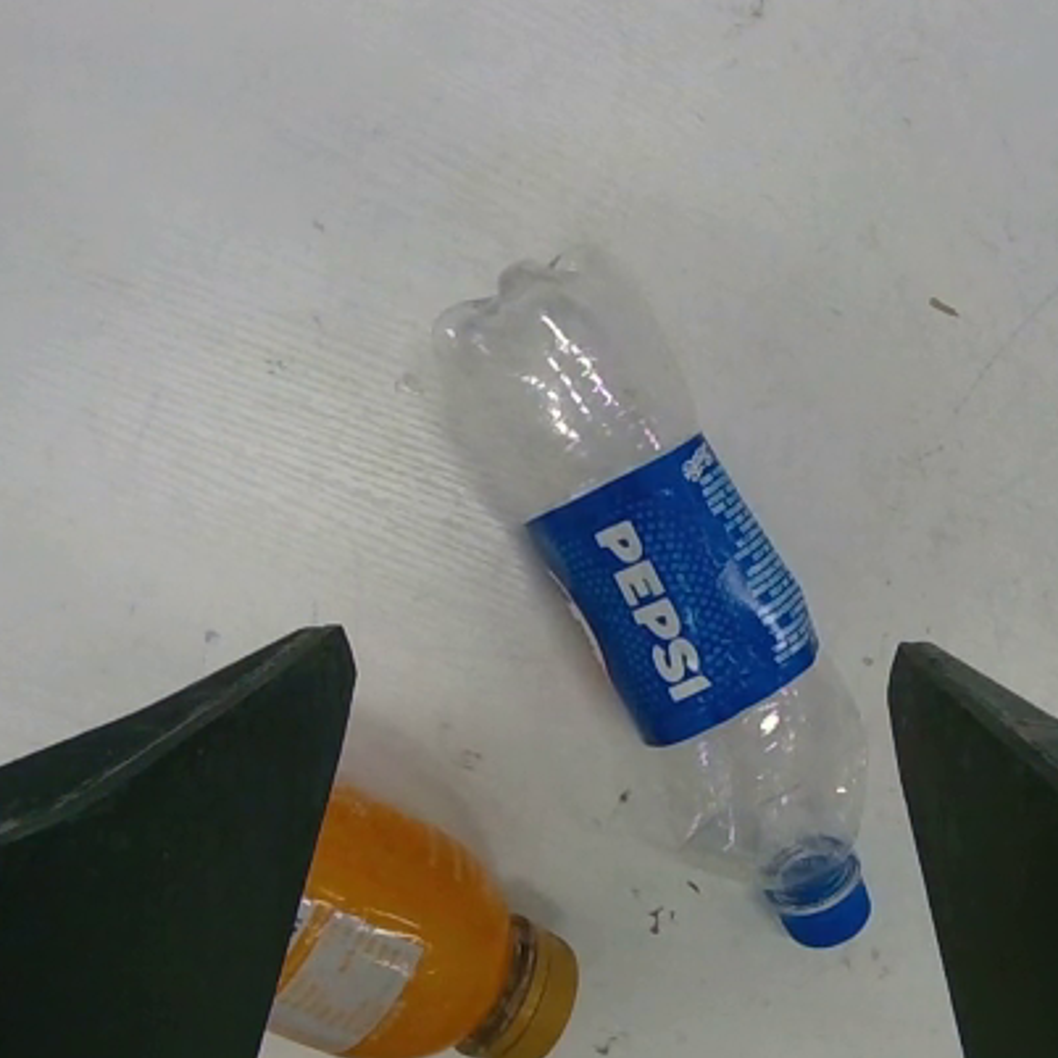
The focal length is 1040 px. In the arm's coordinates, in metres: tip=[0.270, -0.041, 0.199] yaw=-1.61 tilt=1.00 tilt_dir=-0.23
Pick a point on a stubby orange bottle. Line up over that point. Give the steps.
Stubby orange bottle: pixel (406, 964)
Where the gripper would land: (475, 643)
Offset right in the image ~ -0.022 m
Offset up in the image ~ -0.080 m
Image right, in the arm's axes = (cos(yaw), sin(yaw)) = (cos(-1.61), sin(-1.61)) = (-0.039, -0.999)
Image up, in the arm's axes = (-sin(yaw), cos(yaw)) = (0.999, -0.039)
Move = offset right * image right + offset up * image up = -0.022 * (-0.039, -0.999) + (-0.080) * (0.999, -0.039) = (-0.079, 0.025) m
Target = tip + move = (0.270, -0.041) + (-0.079, 0.025) = (0.191, -0.016) m
Length of the move = sqrt((-0.079)**2 + 0.025**2) = 0.083 m
Lined up before moving (within 0.02 m)? 0.083 >= 0.02, so no
